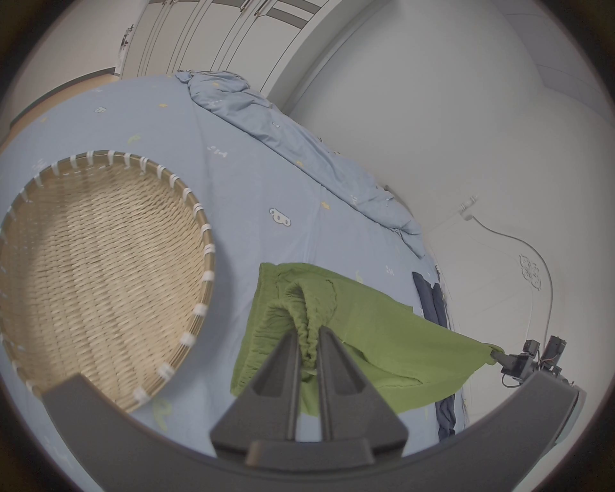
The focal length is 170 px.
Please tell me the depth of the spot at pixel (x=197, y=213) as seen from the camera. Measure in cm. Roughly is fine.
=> The depth of the spot at pixel (x=197, y=213) is 16 cm.
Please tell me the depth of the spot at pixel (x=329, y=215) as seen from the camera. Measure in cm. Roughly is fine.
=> The depth of the spot at pixel (x=329, y=215) is 46 cm.
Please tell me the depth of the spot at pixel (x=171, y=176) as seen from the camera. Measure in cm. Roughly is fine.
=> The depth of the spot at pixel (x=171, y=176) is 15 cm.
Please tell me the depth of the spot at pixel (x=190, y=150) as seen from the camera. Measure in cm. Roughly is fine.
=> The depth of the spot at pixel (x=190, y=150) is 27 cm.
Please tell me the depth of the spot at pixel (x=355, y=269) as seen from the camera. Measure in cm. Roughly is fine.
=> The depth of the spot at pixel (x=355, y=269) is 40 cm.
